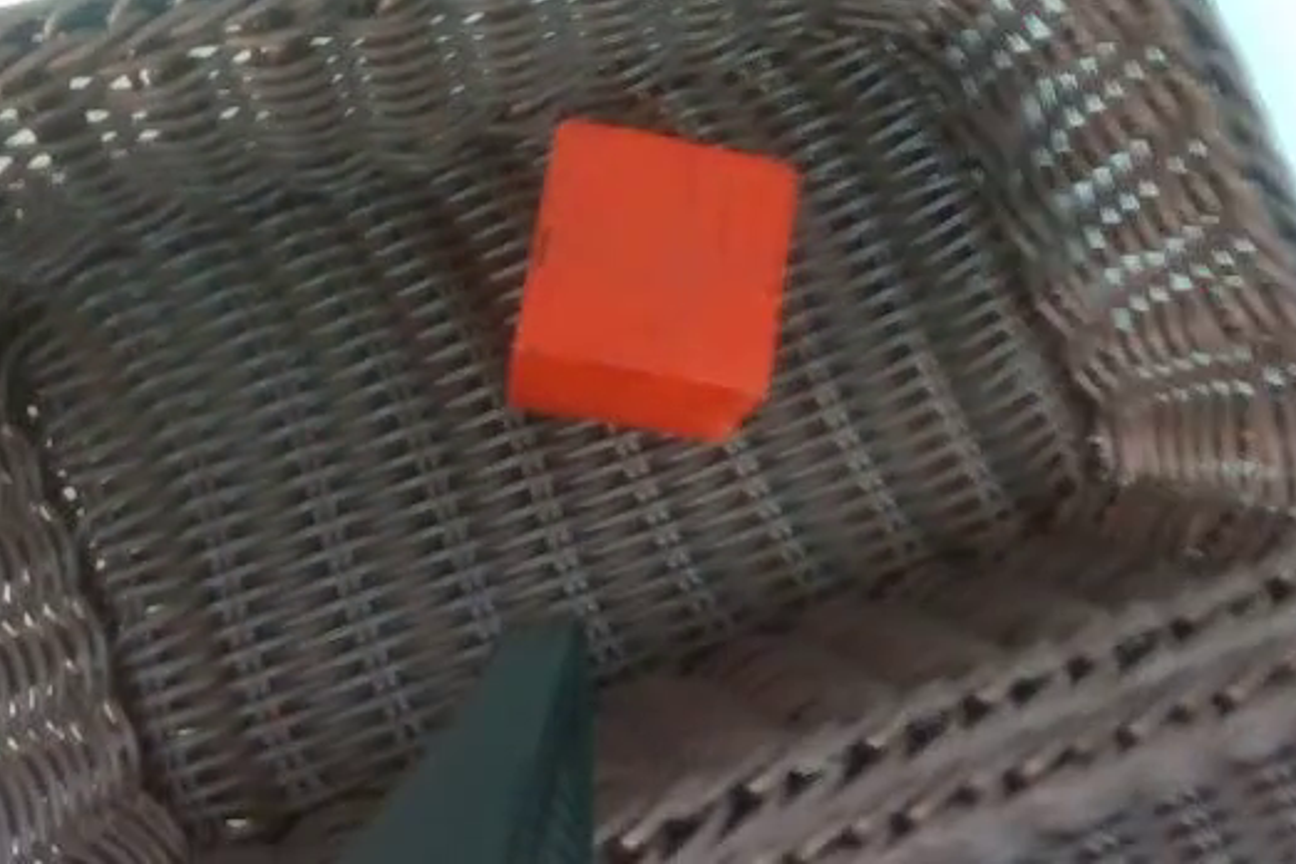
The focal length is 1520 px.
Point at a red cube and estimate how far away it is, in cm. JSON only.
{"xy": [656, 276], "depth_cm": 29.2}
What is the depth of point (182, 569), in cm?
32.0
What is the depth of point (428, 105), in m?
0.329
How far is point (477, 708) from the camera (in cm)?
12.3
